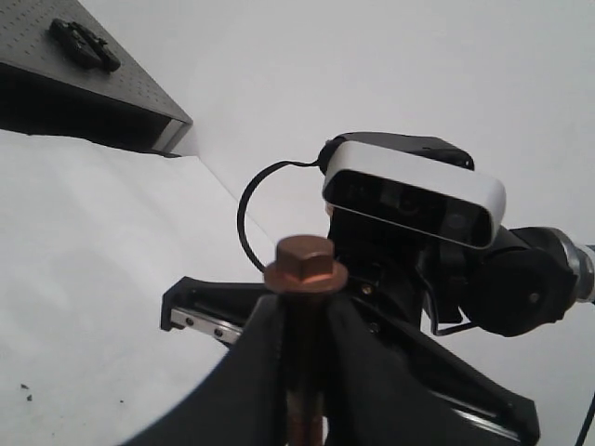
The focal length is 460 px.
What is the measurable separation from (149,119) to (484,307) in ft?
2.164

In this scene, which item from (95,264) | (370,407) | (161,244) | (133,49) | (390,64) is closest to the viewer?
(370,407)

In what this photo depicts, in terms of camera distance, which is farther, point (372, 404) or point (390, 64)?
point (390, 64)

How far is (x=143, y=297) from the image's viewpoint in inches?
18.11

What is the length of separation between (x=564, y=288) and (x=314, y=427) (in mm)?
236

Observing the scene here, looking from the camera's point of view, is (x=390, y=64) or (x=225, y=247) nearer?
(x=225, y=247)

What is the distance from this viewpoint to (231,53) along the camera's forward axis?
2.913ft

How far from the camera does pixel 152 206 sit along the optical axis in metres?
0.624

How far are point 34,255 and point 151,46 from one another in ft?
2.191

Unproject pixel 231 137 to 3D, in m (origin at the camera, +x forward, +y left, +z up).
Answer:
(0.892, 0.131, 0.129)

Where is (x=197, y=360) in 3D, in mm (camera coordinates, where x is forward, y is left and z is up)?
(444, 97, -152)

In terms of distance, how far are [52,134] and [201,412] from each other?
678 mm

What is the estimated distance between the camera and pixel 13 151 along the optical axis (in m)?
0.496

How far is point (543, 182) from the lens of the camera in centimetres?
71.5

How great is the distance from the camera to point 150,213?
23.85 inches

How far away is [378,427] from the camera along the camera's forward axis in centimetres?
6.3

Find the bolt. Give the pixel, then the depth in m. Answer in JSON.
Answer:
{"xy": [306, 268], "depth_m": 0.097}

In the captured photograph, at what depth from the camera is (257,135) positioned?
87.2cm
